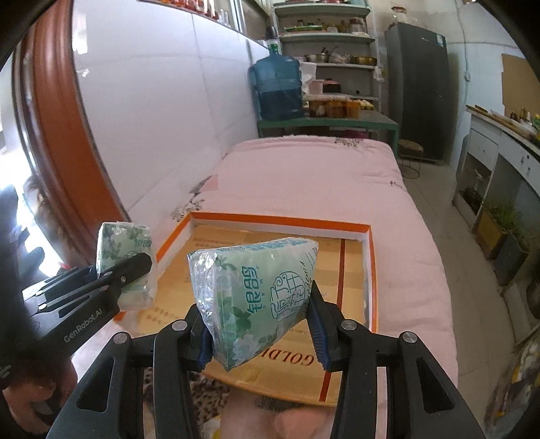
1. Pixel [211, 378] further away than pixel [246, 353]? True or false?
true
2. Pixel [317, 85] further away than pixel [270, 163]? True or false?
true
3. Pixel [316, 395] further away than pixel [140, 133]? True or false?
false
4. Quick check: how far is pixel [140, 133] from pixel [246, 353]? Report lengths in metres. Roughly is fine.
0.45 meters
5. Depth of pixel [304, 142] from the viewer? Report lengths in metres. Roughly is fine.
0.62 meters
